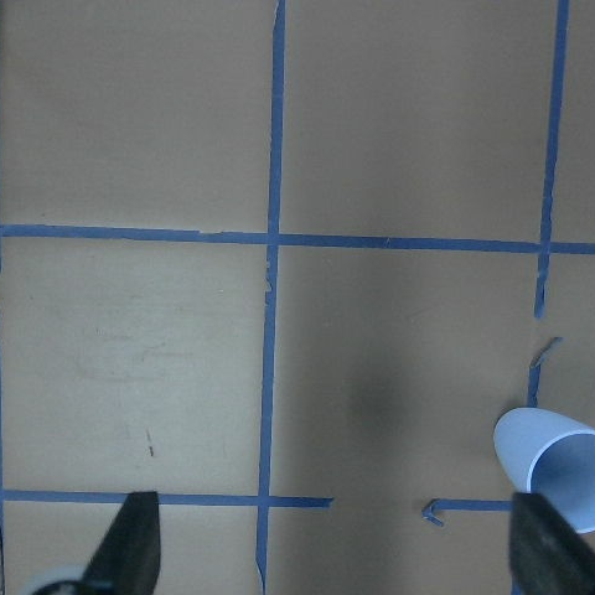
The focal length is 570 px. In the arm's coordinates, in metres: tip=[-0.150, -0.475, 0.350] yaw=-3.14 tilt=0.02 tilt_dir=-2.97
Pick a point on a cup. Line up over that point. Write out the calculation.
Cup: pixel (557, 458)
Spot straight below the gripper: (291, 323)
Offset right in the image ≈ 0.234 m
Offset up in the image ≈ -0.119 m
Image right, in the arm's axes = (cos(yaw), sin(yaw)) = (cos(-3.14), sin(-3.14)) = (-1.000, -0.002)
Image up, in the arm's axes = (-sin(yaw), cos(yaw)) = (0.002, -1.000)
Move = offset right · image right + offset up · image up = 0.234 · (-1.000, -0.002) + (-0.119) · (0.002, -1.000) = (-0.234, 0.119) m
Target = tip + move = (-0.150, -0.475) + (-0.234, 0.119) = (-0.384, -0.356) m
Length of the move = √((-0.234)² + 0.119²) = 0.263 m
Lined up before the move (within 0.02 m)? 0.263 ≥ 0.02, so no
